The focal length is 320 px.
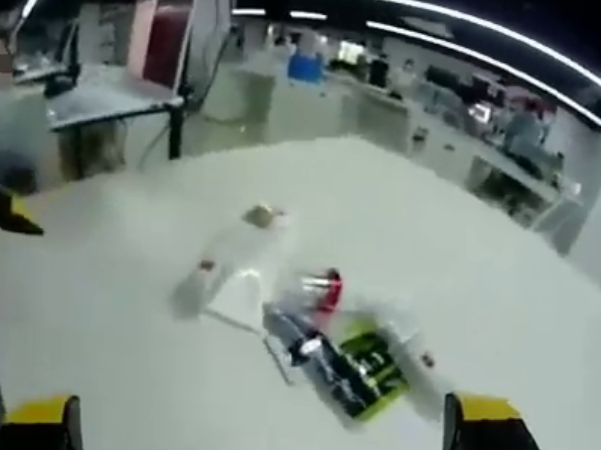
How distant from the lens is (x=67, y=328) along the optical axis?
242 millimetres

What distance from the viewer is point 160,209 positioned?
1.526 feet

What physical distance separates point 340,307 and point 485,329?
0.231 metres

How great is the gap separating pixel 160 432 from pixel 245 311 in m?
0.156

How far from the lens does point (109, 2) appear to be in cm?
290.5

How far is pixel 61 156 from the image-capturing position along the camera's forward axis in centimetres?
138.2

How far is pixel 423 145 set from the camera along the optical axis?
2233 millimetres

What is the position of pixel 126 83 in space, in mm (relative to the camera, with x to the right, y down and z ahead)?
(-415, -364, 655)

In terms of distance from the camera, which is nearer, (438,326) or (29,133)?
(438,326)

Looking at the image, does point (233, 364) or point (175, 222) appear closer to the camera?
point (233, 364)

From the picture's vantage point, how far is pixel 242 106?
3.436 meters

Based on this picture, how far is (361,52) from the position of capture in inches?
165.36

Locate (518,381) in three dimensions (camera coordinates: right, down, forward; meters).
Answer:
(0.300, 0.193, 0.316)

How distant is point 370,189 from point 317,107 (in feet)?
6.946

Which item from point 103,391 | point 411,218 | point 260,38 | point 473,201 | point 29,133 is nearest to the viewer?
point 103,391

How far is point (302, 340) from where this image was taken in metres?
0.305

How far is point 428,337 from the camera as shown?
1.174ft

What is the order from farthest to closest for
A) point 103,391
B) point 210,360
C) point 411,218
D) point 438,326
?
point 411,218 → point 438,326 → point 210,360 → point 103,391

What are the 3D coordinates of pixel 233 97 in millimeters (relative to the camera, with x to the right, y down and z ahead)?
(-728, -1476, 3414)

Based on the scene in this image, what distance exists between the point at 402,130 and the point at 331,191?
1480 mm

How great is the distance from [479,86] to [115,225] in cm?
471.2

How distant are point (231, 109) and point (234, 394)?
3.640m

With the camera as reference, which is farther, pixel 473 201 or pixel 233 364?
pixel 473 201
